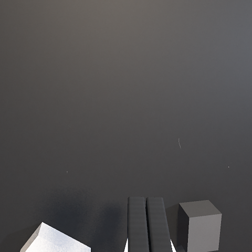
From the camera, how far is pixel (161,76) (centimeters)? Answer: 18.1cm.
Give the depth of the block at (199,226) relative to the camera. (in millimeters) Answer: 194mm.
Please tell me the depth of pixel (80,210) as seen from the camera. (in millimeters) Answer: 196mm.
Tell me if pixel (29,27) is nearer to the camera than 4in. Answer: No.
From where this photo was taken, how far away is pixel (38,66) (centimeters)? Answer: 16.4cm.
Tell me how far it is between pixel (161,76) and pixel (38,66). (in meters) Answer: 0.096m.
